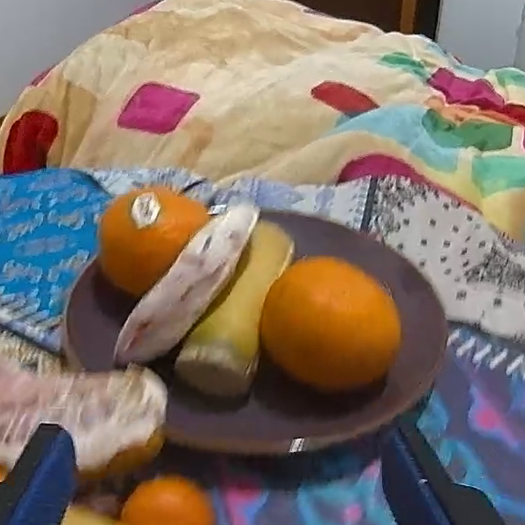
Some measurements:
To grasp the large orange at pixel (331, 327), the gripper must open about 6.1 centimetres.
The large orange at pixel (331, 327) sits 21.8 centimetres from the camera.
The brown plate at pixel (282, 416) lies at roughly 23.2 centimetres from the camera.
